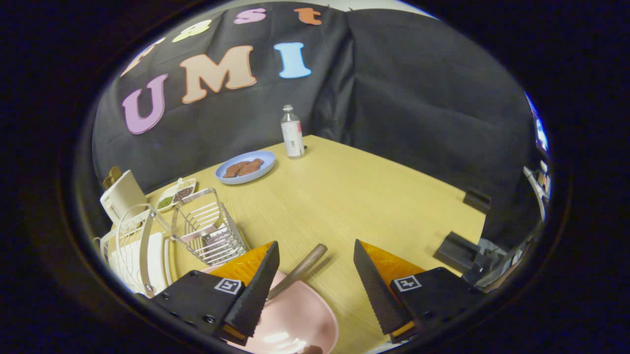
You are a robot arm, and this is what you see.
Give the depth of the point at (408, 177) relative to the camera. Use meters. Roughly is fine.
0.37

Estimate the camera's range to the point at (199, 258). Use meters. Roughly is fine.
0.15

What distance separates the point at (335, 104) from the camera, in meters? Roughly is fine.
0.88

